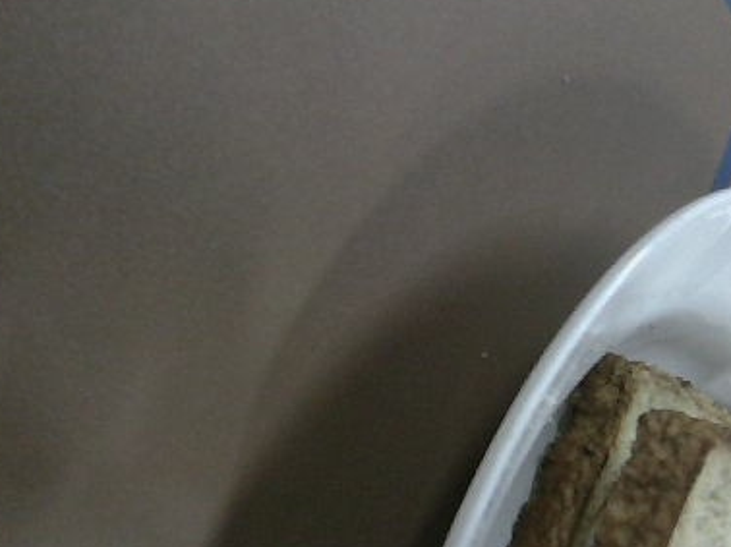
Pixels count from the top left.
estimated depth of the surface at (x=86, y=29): 12 cm
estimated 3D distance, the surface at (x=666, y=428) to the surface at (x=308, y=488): 7 cm
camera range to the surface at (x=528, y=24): 18 cm
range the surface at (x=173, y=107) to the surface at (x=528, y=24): 9 cm
